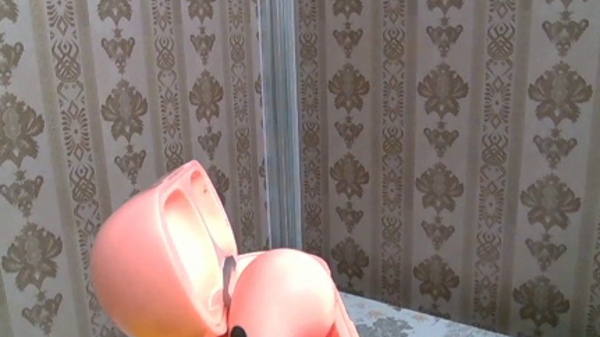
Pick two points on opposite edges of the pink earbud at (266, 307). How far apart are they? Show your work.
Physical span ~ 1.5 cm
Edges: (230, 307), (334, 307)
Span in the image = 334 - 230 = 104 px
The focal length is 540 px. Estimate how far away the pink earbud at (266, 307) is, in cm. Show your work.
Distance from the camera = focal length * physical span / span in the image = 540 * 1.5 / 104 = 7.8 cm
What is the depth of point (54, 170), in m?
0.579
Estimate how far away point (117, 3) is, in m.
0.618
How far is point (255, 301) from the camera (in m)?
0.073
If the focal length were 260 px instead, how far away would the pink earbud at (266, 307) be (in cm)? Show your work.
Distance from the camera = focal length * physical span / span in the image = 260 * 1.5 / 104 = 3.8 cm
